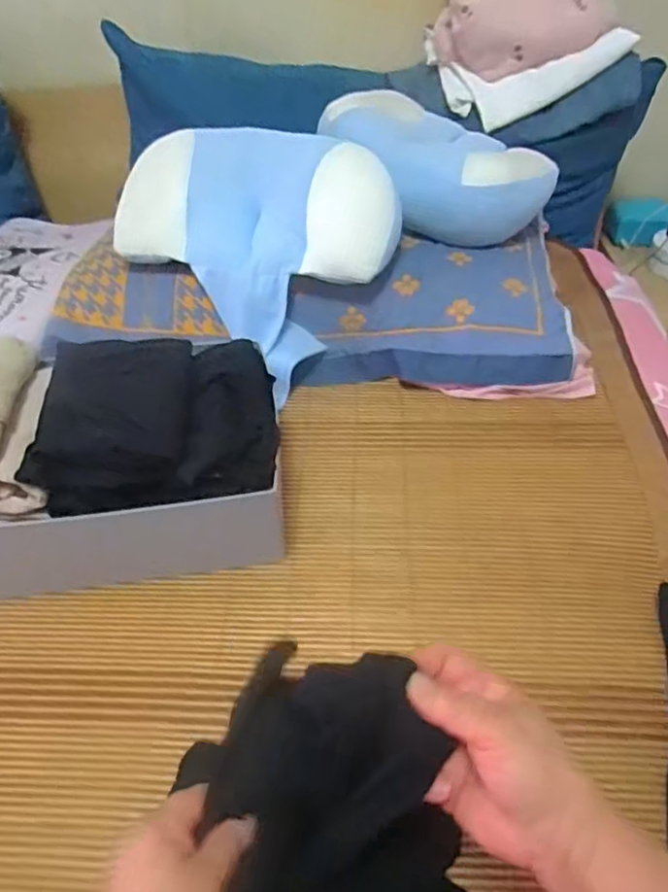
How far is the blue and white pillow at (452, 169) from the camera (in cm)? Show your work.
Edge pixels: (318, 122), (539, 216)
True span: about 34.4 cm
Apparent span = sqrt((539 - 318)^2 + (216 - 122)^2) = 240 px
Focal length: about 620 px
Depth = focal length * true span / apparent span = 620 * 34.4 / 240 = 88.9 cm
